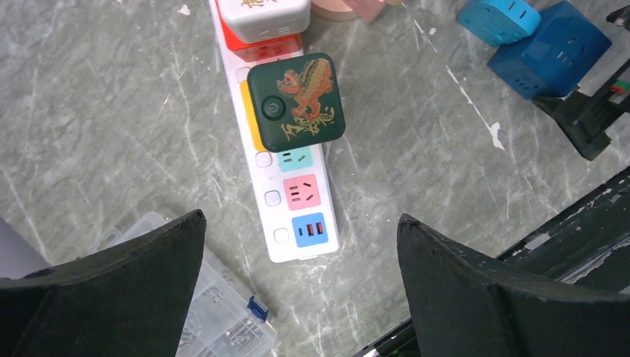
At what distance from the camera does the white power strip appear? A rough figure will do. 34 cm.
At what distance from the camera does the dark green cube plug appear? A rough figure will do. 20 cm.
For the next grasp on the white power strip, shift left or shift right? Left.
